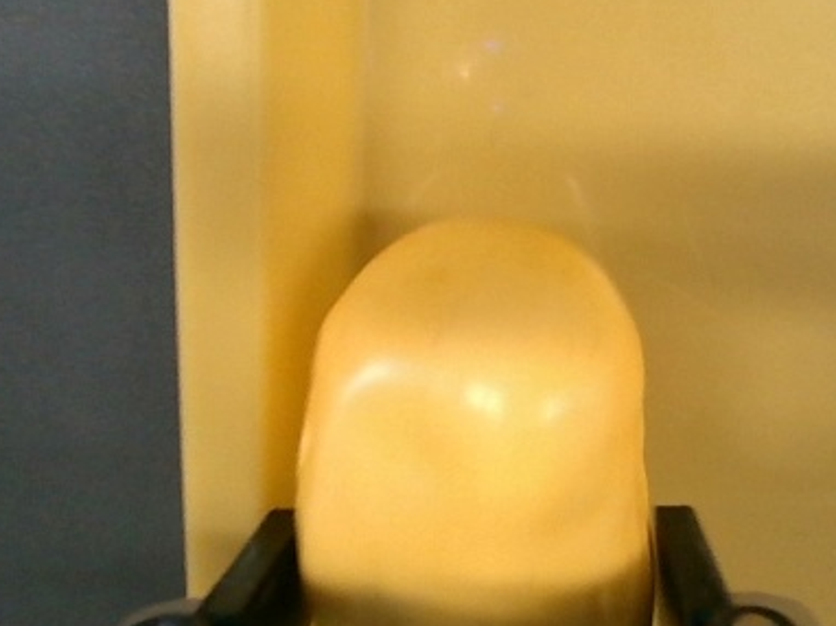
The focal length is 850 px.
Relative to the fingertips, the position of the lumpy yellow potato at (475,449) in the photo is higher.
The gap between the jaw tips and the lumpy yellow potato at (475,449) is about 5.9 centimeters.
